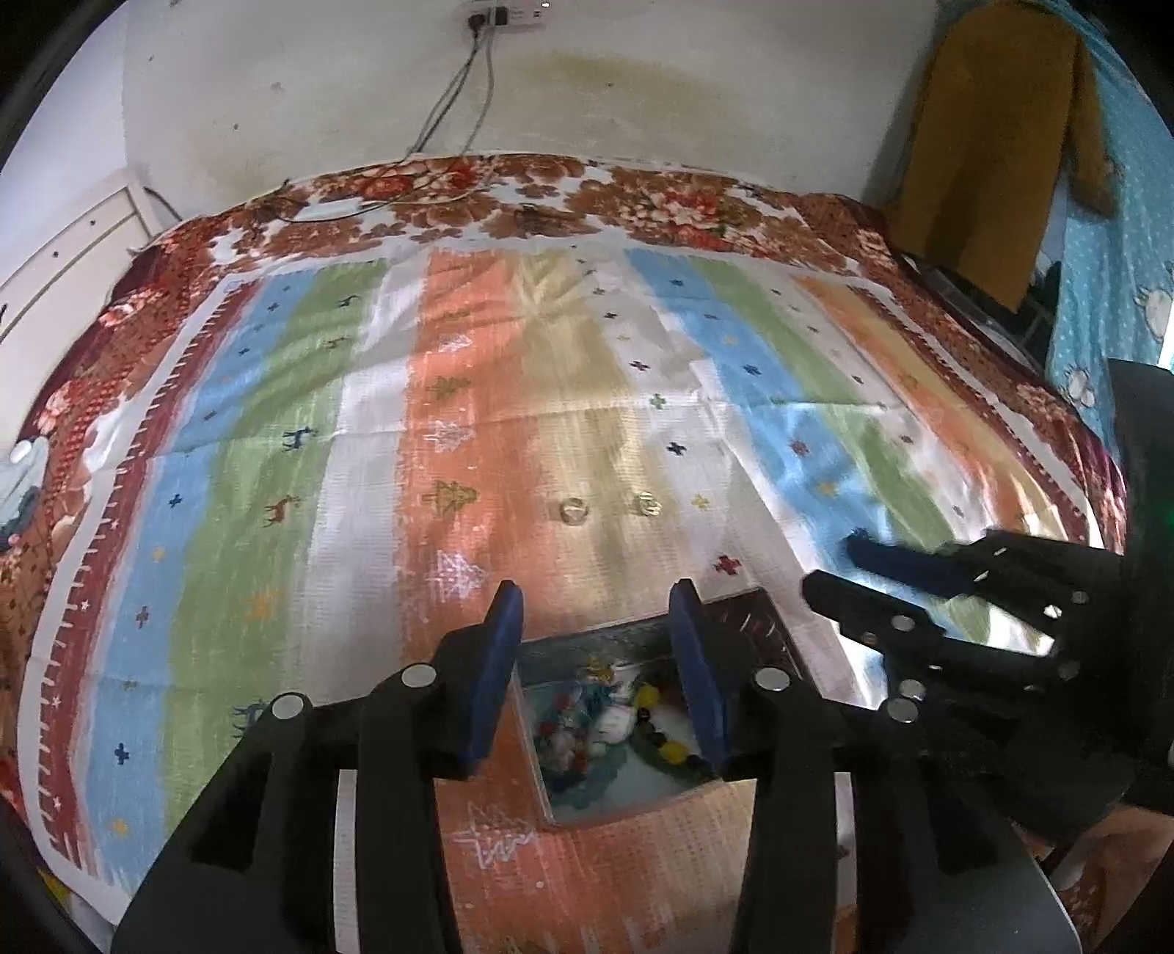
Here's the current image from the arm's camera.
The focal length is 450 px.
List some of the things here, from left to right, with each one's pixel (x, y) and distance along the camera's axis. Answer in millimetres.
- small metal ring: [573, 511]; 331 mm
- small metal ring: [646, 504]; 345 mm
- yellow and black bracelet: [669, 756]; 209 mm

